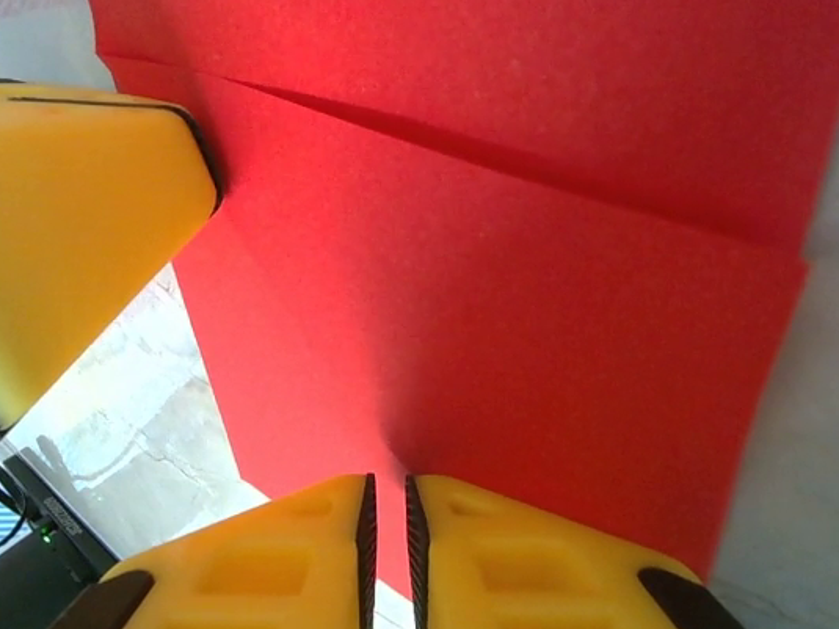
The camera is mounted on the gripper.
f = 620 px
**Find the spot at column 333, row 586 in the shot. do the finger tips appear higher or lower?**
In the shot, the finger tips appear higher than the spot at column 333, row 586.

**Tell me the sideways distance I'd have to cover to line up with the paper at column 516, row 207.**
Best guess: 1 cm to the right.

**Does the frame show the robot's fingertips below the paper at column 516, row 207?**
Yes.

